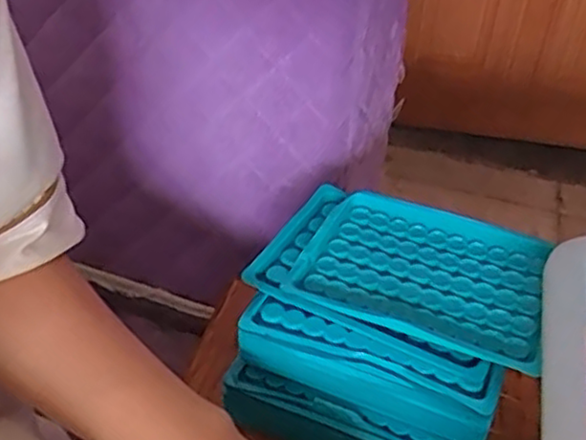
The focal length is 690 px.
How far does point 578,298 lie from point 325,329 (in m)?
0.122

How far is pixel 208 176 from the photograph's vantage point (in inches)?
19.64

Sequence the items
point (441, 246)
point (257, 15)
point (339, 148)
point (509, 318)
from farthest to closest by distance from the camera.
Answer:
point (339, 148) → point (257, 15) → point (441, 246) → point (509, 318)

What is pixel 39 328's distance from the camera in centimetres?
32.2

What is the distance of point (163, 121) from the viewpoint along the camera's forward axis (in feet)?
1.596

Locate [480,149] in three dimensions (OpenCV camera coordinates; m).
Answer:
(0.465, -0.174, 1.708)

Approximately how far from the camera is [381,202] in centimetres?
41.1

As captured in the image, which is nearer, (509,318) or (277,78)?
(509,318)

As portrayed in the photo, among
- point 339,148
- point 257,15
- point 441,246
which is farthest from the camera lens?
point 339,148

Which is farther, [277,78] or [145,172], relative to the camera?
[145,172]

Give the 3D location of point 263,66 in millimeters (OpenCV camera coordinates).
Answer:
(-19, -98, 446)

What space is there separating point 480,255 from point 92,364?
0.208 meters

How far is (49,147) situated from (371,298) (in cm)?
17.2

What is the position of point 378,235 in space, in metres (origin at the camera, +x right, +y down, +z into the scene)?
(0.048, 0.009, 0.392)

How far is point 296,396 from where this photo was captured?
365mm

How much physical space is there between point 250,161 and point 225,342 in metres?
0.125

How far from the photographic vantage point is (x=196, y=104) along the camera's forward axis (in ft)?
1.555

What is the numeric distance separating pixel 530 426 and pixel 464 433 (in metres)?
0.097

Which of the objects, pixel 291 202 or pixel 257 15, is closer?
pixel 257 15

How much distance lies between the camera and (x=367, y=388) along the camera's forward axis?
0.345 metres

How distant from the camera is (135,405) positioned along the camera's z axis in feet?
0.971

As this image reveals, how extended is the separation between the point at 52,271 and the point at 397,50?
1.081 feet

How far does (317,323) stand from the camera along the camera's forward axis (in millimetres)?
355
